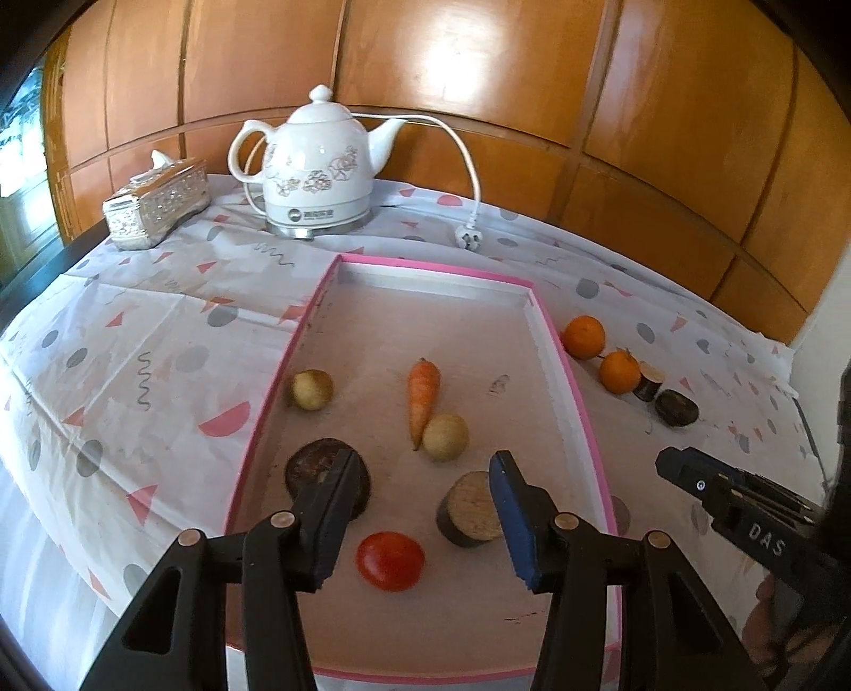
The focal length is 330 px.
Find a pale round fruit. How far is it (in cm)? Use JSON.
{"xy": [447, 435], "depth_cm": 17.5}
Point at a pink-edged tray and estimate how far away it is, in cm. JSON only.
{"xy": [471, 622], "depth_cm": 12.3}
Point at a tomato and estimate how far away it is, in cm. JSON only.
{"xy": [391, 559], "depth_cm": 12.3}
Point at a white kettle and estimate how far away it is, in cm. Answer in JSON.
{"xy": [323, 161], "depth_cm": 30.3}
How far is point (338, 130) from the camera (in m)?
0.29
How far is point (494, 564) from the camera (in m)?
0.15
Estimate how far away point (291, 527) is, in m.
0.07
